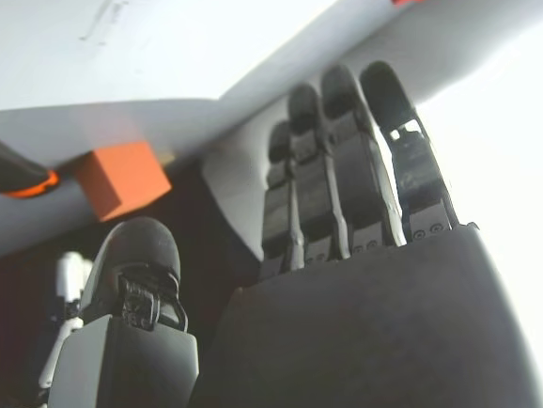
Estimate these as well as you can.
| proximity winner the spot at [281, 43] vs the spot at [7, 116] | the spot at [7, 116] |
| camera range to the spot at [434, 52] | 31.3 centimetres |
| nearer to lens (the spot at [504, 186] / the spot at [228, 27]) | the spot at [228, 27] |
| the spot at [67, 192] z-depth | 39.3 centimetres |
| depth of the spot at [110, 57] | 17.5 centimetres |
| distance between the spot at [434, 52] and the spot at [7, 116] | 35.9 centimetres |
